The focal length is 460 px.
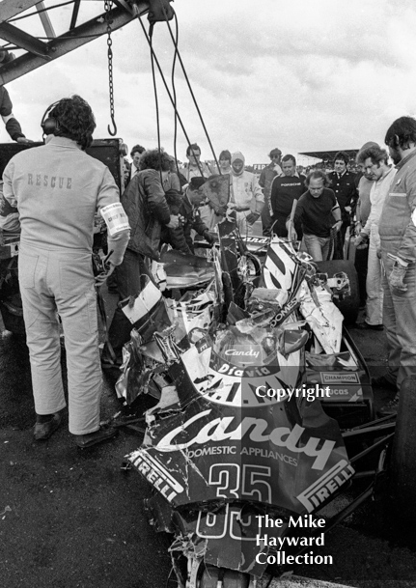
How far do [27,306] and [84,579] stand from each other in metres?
1.59

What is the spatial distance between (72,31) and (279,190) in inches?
149

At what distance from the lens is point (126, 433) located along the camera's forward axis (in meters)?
3.26

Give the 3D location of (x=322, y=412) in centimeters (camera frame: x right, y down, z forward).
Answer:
(58, 60, 234)

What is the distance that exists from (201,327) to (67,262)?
2.98ft

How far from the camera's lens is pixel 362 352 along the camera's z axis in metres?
4.74

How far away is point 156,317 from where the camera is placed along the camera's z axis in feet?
11.6

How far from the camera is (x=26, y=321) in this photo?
2970mm

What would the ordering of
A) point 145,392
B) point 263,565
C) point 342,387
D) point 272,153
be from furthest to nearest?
point 272,153, point 145,392, point 342,387, point 263,565

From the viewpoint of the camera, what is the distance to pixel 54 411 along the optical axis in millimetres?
3164

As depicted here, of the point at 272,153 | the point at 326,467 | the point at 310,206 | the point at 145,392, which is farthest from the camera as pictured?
the point at 272,153

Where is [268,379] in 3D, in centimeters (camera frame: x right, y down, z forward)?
(28, 40, 218)

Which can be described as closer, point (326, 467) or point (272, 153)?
point (326, 467)

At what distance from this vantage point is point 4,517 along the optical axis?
2.46 meters

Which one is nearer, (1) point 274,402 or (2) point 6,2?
(1) point 274,402

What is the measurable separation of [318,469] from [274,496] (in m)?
0.29

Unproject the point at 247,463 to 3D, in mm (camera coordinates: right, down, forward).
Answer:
(164, 704, 1929)

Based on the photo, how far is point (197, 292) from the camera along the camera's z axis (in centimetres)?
375

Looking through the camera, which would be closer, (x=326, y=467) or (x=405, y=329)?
(x=326, y=467)

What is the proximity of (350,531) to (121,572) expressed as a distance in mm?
1159

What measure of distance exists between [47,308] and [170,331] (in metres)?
0.81

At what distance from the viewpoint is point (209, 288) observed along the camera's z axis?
3555 millimetres

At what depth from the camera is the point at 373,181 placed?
5397 millimetres
